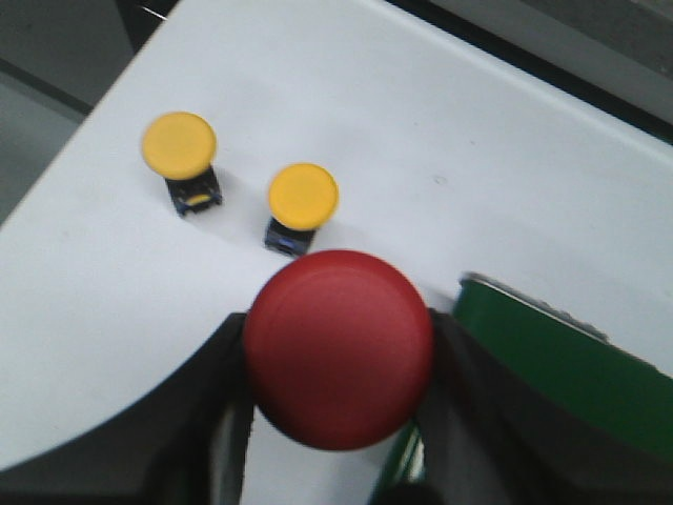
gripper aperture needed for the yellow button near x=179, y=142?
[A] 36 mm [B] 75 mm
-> A
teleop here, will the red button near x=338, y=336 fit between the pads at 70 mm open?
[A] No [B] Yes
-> B
